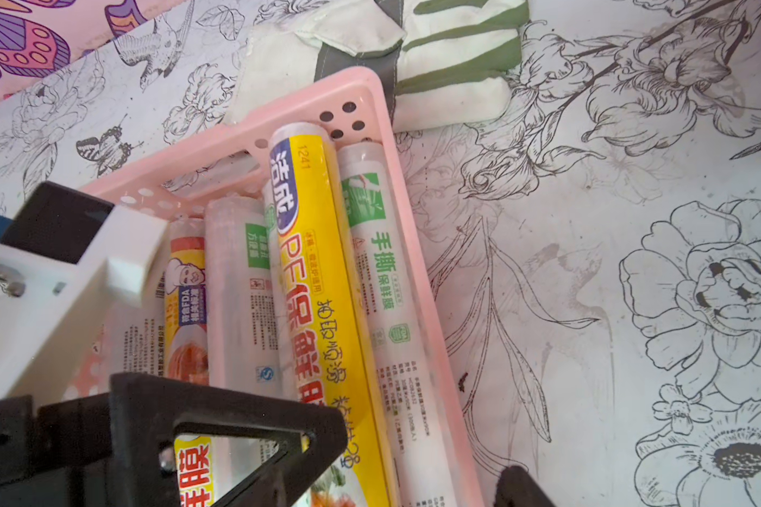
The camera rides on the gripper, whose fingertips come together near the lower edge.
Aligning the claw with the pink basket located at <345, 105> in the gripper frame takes 3 centimetres to the left and 8 centimetres up.
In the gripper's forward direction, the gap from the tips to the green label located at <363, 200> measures 15 centimetres.
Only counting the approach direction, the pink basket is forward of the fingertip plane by 17 centimetres.
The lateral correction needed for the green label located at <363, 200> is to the left.
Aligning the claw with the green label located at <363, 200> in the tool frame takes 2 centimetres to the left and 3 centimetres up.
